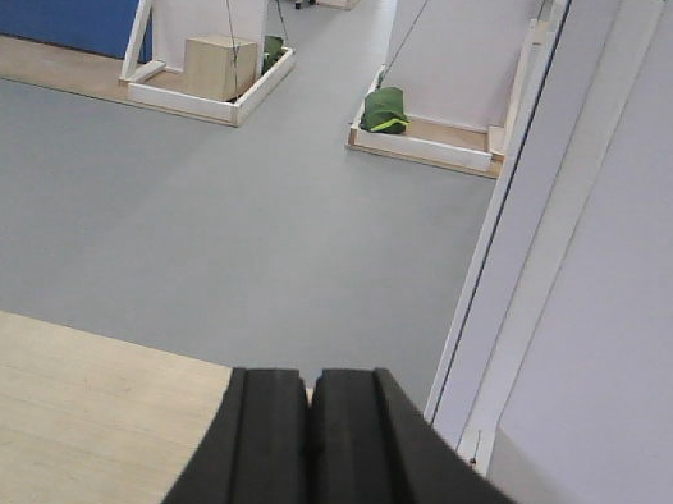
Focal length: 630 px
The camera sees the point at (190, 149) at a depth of 2.57 m.
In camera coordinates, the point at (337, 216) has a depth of 2.25 m.
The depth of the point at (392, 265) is 2.03 m.
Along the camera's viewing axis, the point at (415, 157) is 2.81 m out.
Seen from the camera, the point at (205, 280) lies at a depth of 1.80 m.
